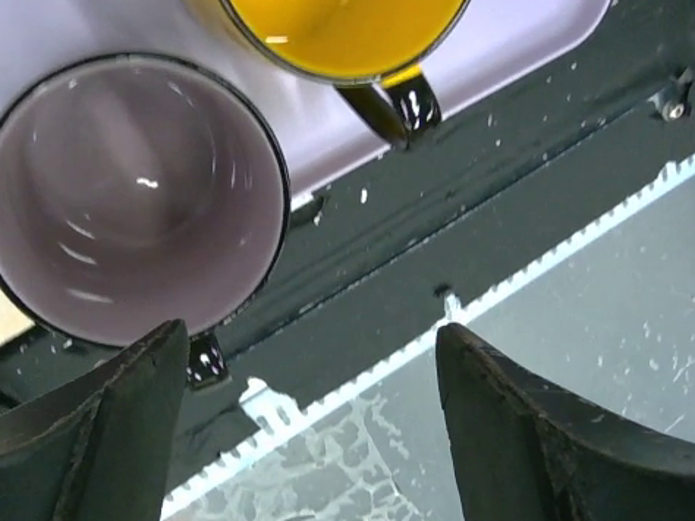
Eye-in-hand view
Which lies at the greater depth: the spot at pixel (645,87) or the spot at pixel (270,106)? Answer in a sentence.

Seen from the camera, of the spot at pixel (645,87) and the spot at pixel (270,106) the further one is the spot at pixel (645,87).

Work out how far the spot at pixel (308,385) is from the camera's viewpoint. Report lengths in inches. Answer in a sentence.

The range from the camera to the spot at pixel (308,385) is 12.2 inches.

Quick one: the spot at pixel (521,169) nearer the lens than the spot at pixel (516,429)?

No.

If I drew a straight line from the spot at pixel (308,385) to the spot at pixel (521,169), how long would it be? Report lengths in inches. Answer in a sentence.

The estimated distance from the spot at pixel (521,169) to the spot at pixel (308,385) is 6.5 inches.

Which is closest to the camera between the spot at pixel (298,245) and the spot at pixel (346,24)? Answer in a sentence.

Comparing how far the spot at pixel (298,245) and the spot at pixel (346,24) are from the camera, the nearer is the spot at pixel (346,24).

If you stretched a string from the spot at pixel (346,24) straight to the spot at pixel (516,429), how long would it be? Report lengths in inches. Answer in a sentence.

The distance of the spot at pixel (346,24) from the spot at pixel (516,429) is about 7.1 inches.

